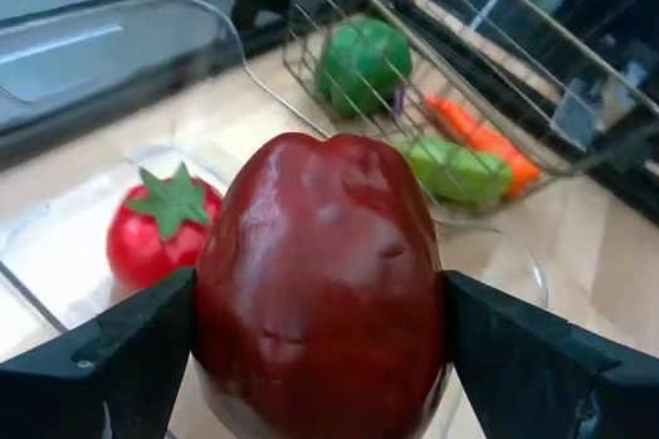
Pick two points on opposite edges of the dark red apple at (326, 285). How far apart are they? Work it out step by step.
Actual span ≈ 5.7 cm
Opposite edges: (196, 285), (440, 285)
Span in pixels = 440 - 196 = 244 px
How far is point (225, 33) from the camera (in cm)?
38.7
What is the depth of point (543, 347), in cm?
6.9
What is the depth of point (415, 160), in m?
0.33
